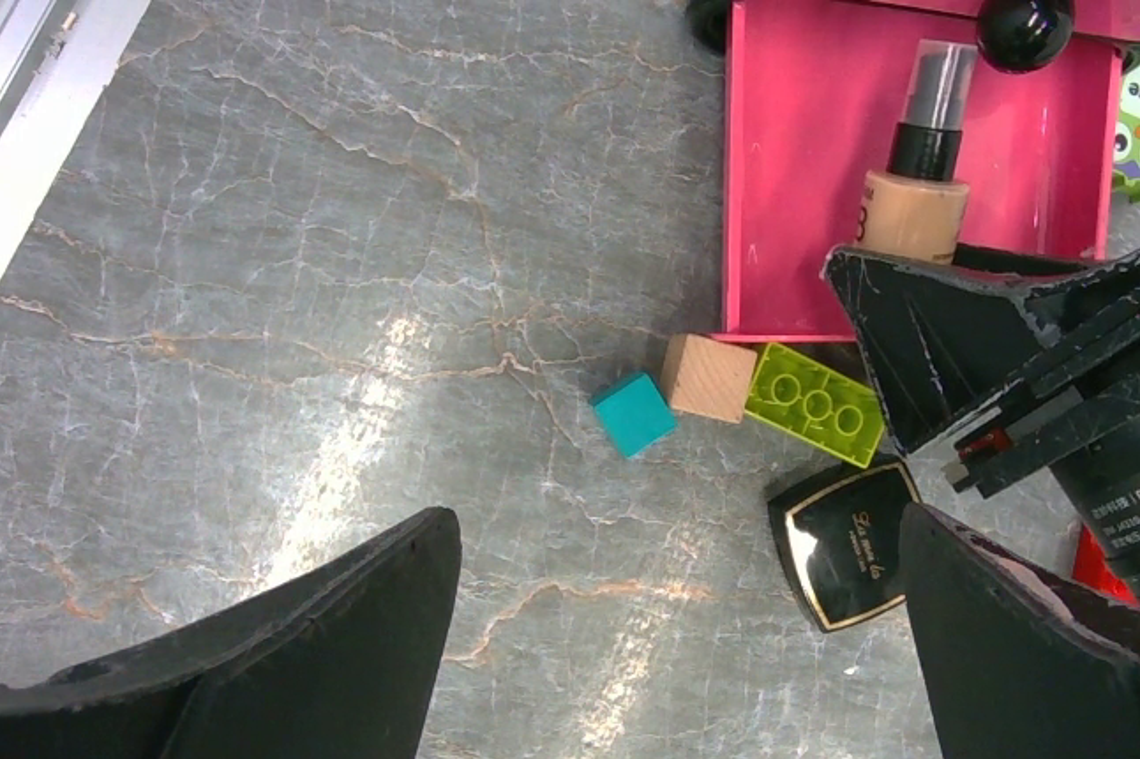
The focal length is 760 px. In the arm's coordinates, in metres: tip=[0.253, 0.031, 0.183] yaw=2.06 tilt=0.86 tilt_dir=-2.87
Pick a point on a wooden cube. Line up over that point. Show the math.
Wooden cube: pixel (708, 366)
Going straight down, the gripper lands at: (576, 452)
Offset right in the image ≈ 0.049 m
Offset up in the image ≈ 0.035 m
Image right, in the arm's axes = (cos(yaw), sin(yaw)) = (cos(2.06), sin(2.06)) = (-0.470, 0.883)
Image up, in the arm's axes = (-sin(yaw), cos(yaw)) = (-0.883, -0.470)
Move = offset right · image right + offset up · image up = 0.049 · (-0.470, 0.883) + 0.035 · (-0.883, -0.470) = (-0.054, 0.027) m
Goal = tip + move = (0.253, 0.031) + (-0.054, 0.027) = (0.199, 0.058) m
Distance to move = √((-0.054)² + 0.027²) = 0.060 m
Lined up already (within 0.02 m)? 0.060 ≥ 0.02, so no
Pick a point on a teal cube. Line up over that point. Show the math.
Teal cube: pixel (629, 406)
Going straight down, the gripper lands at: (576, 452)
Offset right in the image ≈ 0.018 m
Offset up in the image ≈ 0.020 m
Image right, in the arm's axes = (cos(yaw), sin(yaw)) = (cos(2.06), sin(2.06)) = (-0.470, 0.883)
Image up, in the arm's axes = (-sin(yaw), cos(yaw)) = (-0.883, -0.470)
Move = offset right · image right + offset up · image up = 0.018 · (-0.470, 0.883) + 0.020 · (-0.883, -0.470) = (-0.026, 0.006) m
Goal = tip + move = (0.253, 0.031) + (-0.026, 0.006) = (0.227, 0.037) m
Distance to move = √((-0.026)² + 0.006²) = 0.027 m
Lined up already (within 0.02 m)? 0.027 ≥ 0.02, so no
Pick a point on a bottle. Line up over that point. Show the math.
Bottle: pixel (915, 198)
Going straight down, the gripper lands at: (576, 452)
Offset right in the image ≈ 0.104 m
Offset up in the image ≈ 0.089 m
Image right, in the arm's axes = (cos(yaw), sin(yaw)) = (cos(2.06), sin(2.06)) = (-0.470, 0.883)
Image up, in the arm's axes = (-sin(yaw), cos(yaw)) = (-0.883, -0.470)
Move = offset right · image right + offset up · image up = 0.104 · (-0.470, 0.883) + 0.089 · (-0.883, -0.470) = (-0.127, 0.050) m
Goal = tip + move = (0.253, 0.031) + (-0.127, 0.050) = (0.126, 0.081) m
Distance to move = √((-0.127)² + 0.050²) = 0.136 m
Lined up already (within 0.02 m)? 0.136 ≥ 0.02, so no
